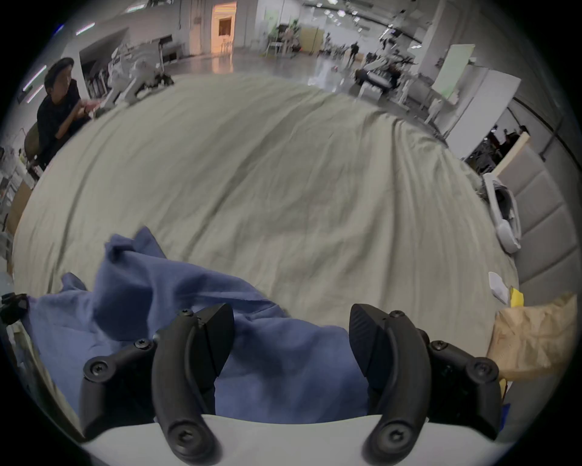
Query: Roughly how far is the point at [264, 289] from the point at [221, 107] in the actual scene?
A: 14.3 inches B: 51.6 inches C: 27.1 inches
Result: A
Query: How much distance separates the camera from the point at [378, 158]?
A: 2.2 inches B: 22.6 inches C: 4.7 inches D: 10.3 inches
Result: D
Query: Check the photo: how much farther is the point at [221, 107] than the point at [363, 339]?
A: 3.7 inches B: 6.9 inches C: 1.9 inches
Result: B
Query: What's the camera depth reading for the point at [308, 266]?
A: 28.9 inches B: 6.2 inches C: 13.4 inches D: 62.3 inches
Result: B
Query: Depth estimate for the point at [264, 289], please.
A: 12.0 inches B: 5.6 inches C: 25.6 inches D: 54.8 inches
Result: B
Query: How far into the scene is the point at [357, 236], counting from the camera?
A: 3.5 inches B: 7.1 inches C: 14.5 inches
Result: B
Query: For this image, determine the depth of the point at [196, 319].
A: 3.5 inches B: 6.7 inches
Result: A
